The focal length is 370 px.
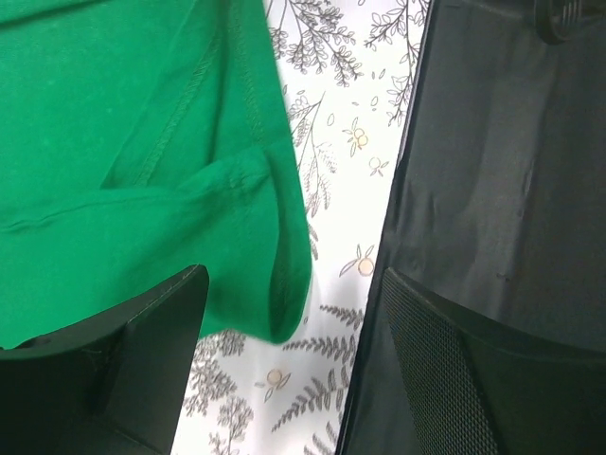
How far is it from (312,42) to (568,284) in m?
0.18

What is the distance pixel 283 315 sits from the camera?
18.6cm

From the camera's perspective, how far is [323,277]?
187mm

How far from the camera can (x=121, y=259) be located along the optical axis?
0.597 feet

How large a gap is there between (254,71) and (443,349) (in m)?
0.15

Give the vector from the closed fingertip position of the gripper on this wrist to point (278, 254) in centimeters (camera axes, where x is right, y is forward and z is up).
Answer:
(-0.7, 3.6, 0.6)

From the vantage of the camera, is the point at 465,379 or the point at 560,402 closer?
the point at 560,402

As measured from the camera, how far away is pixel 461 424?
0.259 feet

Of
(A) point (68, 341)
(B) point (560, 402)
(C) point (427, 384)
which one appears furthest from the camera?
(C) point (427, 384)

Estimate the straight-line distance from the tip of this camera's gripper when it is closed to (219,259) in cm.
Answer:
5.0

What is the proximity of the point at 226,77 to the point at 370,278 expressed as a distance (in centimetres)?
12.2

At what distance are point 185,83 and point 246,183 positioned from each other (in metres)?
0.06

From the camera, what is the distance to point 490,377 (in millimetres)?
67

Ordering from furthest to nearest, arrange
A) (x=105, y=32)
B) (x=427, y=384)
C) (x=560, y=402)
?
(x=105, y=32) → (x=427, y=384) → (x=560, y=402)

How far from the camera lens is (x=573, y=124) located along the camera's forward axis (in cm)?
18.3

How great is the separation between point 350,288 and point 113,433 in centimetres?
12.9

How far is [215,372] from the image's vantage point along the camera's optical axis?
189 millimetres

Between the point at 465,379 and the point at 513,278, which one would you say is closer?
the point at 465,379

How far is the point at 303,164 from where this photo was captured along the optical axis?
0.18 metres

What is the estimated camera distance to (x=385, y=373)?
18.9 cm

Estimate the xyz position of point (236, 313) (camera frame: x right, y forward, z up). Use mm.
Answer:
(-29, 183, -41)

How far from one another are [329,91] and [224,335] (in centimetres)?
13.3

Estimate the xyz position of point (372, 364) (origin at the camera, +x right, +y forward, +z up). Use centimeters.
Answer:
(3.9, 18.8, -6.8)

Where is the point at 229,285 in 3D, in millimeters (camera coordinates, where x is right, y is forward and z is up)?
(-32, 183, -27)

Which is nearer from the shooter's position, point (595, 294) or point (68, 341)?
point (68, 341)

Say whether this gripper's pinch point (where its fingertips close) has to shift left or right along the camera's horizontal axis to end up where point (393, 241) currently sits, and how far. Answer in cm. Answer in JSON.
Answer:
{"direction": "right", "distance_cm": 5.0}

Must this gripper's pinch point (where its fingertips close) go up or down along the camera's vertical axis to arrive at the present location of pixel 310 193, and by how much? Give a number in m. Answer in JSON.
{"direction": "up", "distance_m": 0.036}
